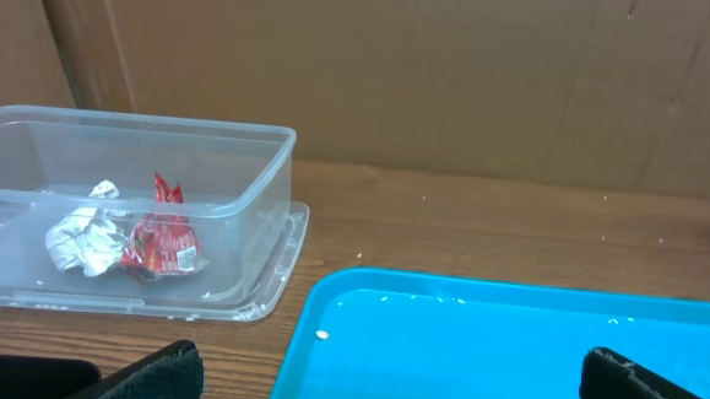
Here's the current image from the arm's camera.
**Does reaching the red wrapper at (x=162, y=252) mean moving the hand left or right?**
left

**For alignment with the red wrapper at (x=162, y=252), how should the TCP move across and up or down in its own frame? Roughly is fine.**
left 17 centimetres and down 8 centimetres

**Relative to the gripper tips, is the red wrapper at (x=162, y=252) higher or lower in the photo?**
higher

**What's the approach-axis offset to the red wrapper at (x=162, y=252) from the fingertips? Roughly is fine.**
18 centimetres

